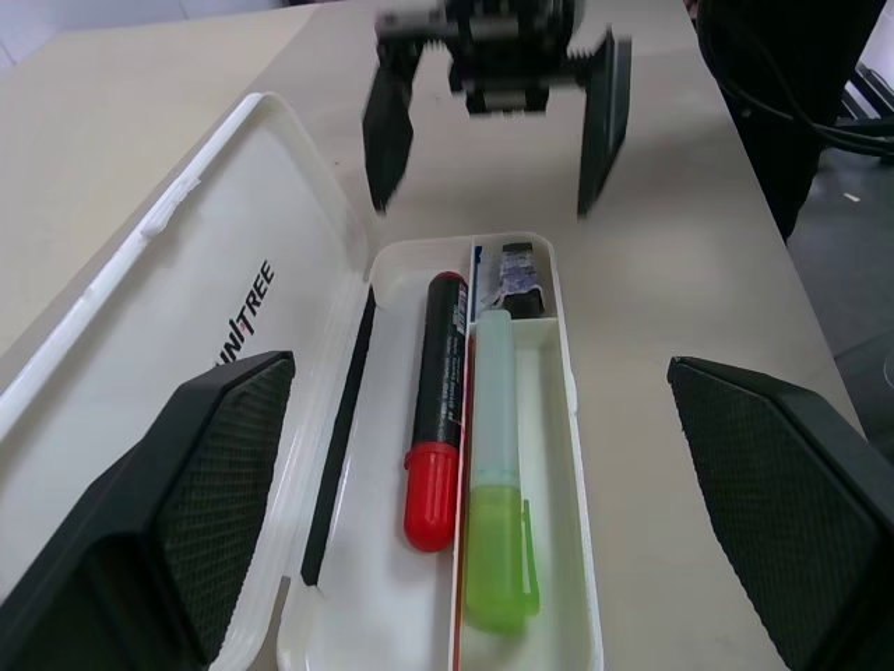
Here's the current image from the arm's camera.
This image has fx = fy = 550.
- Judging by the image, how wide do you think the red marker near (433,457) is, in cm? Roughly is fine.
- My estimate is 2 centimetres.
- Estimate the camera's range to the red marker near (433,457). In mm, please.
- 195 millimetres from the camera.
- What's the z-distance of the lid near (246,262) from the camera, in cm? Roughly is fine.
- The camera is 20 centimetres from the lid near (246,262).
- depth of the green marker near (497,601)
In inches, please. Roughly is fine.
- I'd say 6 inches.
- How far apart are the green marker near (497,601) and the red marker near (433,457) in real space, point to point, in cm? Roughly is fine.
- approx 5 centimetres
